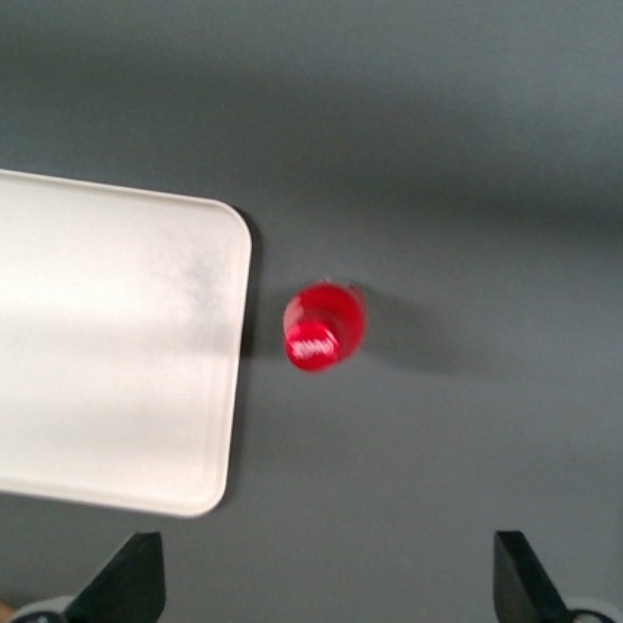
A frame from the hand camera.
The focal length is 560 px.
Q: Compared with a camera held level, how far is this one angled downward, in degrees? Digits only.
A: 83
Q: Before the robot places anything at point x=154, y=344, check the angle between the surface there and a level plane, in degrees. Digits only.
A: 0
